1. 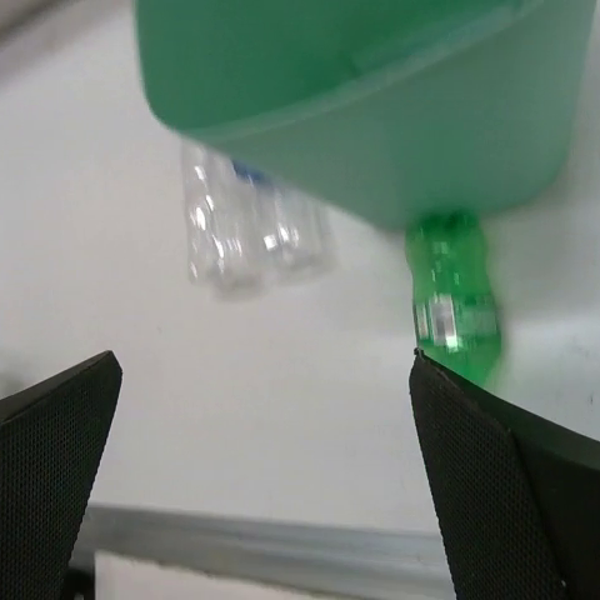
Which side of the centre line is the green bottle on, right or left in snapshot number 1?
right
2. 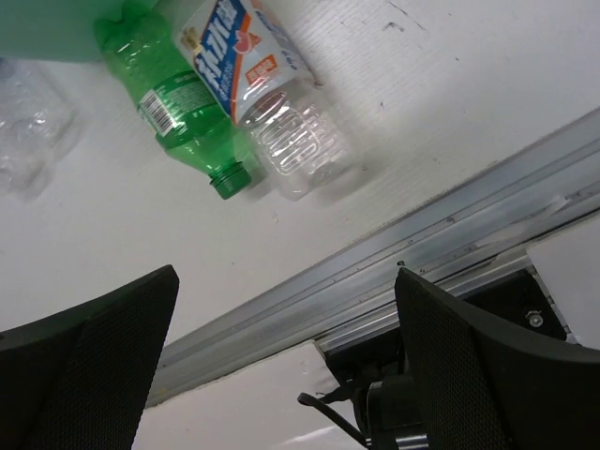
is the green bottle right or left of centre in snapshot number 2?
left
